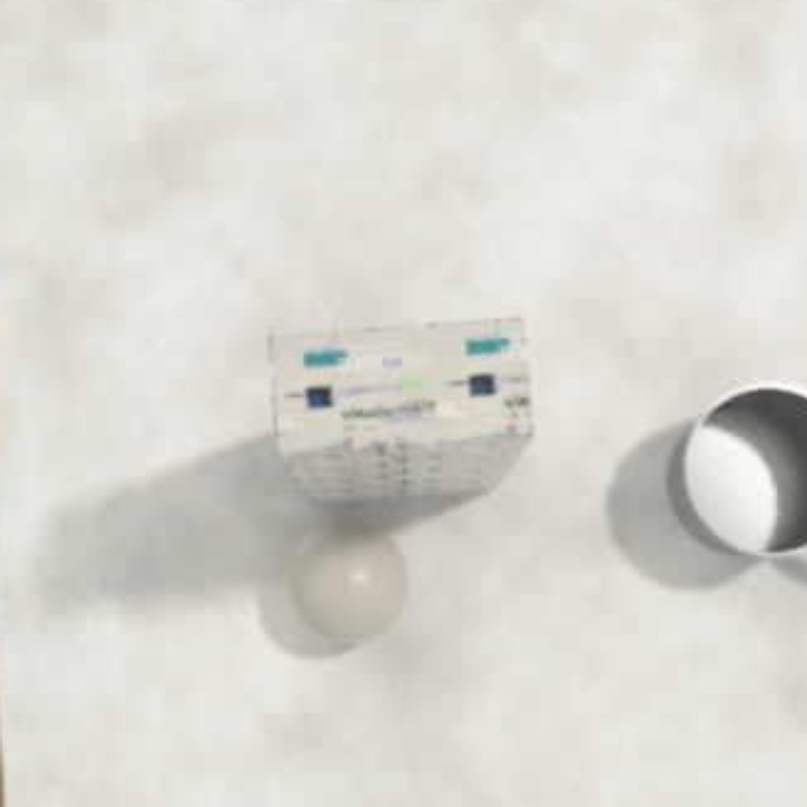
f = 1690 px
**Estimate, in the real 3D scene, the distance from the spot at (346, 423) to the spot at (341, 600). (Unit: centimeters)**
19.5

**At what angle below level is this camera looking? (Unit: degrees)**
83

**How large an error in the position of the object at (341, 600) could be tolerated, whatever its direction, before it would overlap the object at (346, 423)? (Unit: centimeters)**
1.2

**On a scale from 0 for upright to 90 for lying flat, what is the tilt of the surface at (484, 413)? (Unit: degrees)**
90

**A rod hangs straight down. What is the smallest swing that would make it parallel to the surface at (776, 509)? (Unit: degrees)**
90

